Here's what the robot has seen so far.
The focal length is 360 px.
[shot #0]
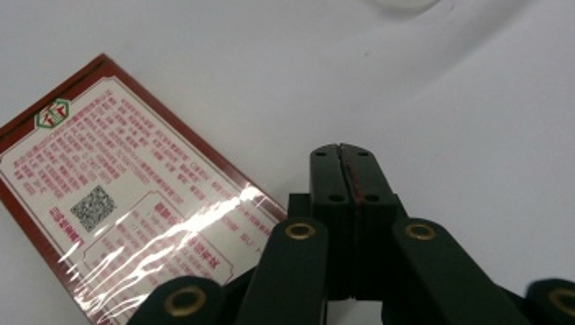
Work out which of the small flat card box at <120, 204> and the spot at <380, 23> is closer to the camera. the small flat card box at <120, 204>
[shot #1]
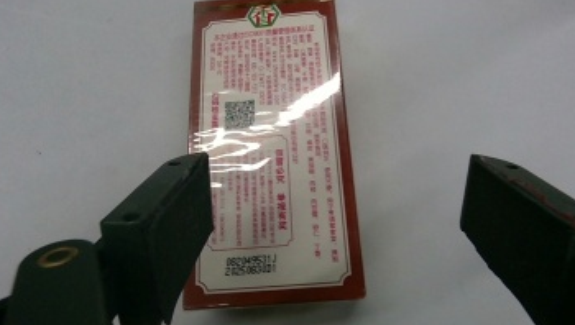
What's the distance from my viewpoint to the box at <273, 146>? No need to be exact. 129 millimeters
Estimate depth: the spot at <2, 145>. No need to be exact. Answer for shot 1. 169 millimeters
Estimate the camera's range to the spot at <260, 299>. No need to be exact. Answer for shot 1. 115 millimeters
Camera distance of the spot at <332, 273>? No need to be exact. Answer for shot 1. 115 millimeters
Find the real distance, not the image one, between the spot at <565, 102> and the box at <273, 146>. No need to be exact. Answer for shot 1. 127 millimeters
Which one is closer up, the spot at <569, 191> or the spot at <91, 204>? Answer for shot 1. the spot at <569, 191>
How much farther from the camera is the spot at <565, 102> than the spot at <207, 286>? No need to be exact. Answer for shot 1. 28 millimeters
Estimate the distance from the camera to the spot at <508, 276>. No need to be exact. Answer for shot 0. 115 millimeters
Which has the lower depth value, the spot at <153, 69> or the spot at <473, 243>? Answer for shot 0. the spot at <473, 243>
